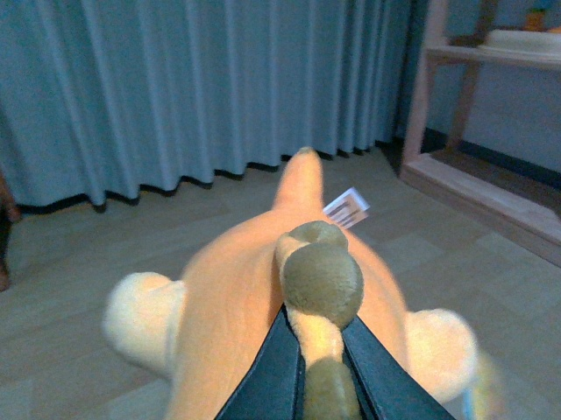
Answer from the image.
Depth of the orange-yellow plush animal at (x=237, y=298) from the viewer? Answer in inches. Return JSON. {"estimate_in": 4.4}
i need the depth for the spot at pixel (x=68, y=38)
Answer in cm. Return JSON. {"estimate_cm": 93.5}
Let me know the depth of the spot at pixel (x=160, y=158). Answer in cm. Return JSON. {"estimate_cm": 115.6}
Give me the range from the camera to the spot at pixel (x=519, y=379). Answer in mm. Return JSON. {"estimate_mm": 653}
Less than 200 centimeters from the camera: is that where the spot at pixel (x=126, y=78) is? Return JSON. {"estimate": true}
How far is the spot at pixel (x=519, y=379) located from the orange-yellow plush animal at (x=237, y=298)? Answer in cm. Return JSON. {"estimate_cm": 76.9}
